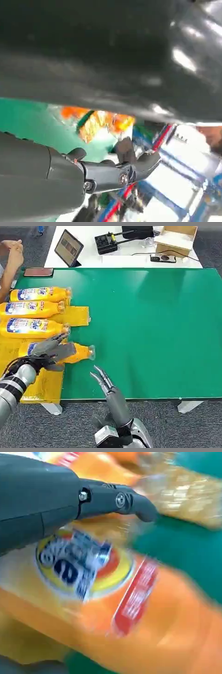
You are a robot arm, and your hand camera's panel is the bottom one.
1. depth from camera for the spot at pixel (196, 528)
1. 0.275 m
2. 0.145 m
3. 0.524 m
1
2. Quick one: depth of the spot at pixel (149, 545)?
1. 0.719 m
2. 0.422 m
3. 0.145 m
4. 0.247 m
4
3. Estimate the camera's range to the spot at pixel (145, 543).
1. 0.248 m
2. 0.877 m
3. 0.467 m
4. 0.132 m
1
